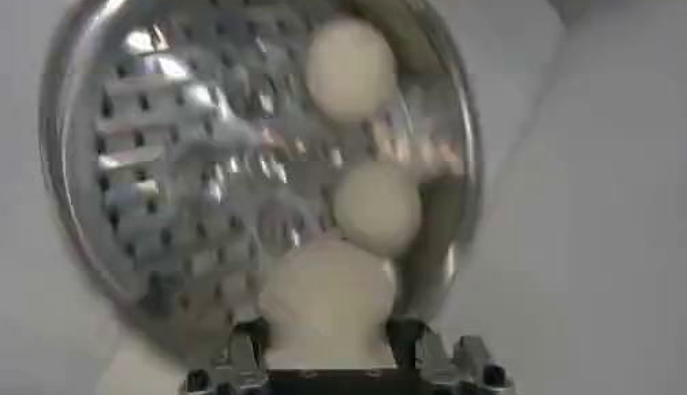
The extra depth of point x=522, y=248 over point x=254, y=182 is 22.2 cm.
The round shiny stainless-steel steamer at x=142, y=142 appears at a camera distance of 29.4 cm.
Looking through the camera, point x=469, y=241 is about 33.4 cm away.
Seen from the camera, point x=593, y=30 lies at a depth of 71.6 cm.
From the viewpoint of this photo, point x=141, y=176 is 29.3 cm away.
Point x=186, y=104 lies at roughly 31.0 cm from the camera.
